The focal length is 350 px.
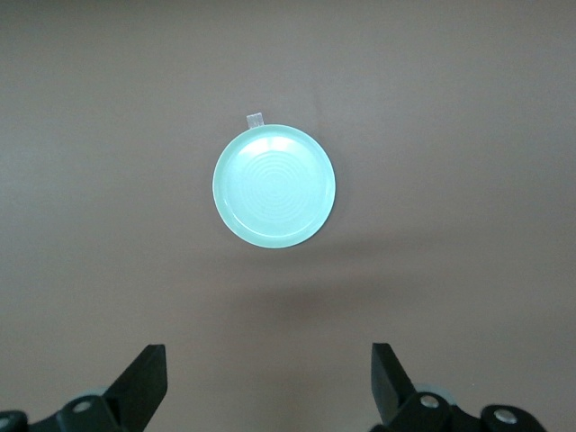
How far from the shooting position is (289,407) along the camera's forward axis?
1.917ft

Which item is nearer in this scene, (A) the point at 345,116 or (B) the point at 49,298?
(A) the point at 345,116

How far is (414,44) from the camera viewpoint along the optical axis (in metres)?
0.495

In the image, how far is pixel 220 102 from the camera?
52.5 centimetres

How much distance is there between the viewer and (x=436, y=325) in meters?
0.547

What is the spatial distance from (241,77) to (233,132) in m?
0.081

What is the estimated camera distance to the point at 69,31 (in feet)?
1.727

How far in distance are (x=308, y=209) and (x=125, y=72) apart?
34.9cm

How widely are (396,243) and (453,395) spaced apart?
270 mm

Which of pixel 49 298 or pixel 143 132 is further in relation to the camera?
pixel 49 298

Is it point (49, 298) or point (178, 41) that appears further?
point (49, 298)

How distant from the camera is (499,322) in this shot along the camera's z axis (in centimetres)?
54.0

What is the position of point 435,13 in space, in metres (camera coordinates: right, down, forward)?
(0.204, -0.291, 0.488)

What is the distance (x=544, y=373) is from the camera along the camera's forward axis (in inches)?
21.47

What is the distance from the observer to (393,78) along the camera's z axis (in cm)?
50.3

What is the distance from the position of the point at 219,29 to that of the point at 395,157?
1.056 feet

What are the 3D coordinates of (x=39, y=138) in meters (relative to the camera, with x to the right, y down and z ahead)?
(-0.402, -0.131, 0.552)

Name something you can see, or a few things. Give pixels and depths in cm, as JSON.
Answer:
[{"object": "green plate", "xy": [274, 187], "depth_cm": 53.3}]
